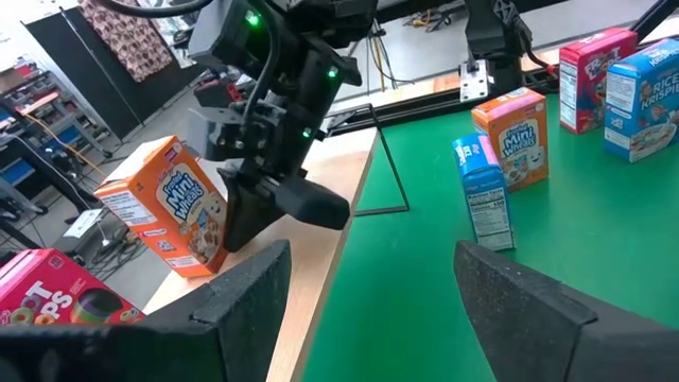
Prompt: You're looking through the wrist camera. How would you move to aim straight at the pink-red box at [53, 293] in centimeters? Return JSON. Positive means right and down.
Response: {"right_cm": -19.9, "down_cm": 8.1}

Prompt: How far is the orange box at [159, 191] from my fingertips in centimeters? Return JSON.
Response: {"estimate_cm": 26.1}

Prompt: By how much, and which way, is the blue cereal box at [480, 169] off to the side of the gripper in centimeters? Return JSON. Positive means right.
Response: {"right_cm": 12.4}

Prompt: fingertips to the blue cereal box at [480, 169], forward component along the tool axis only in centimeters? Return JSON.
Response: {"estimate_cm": 22.8}

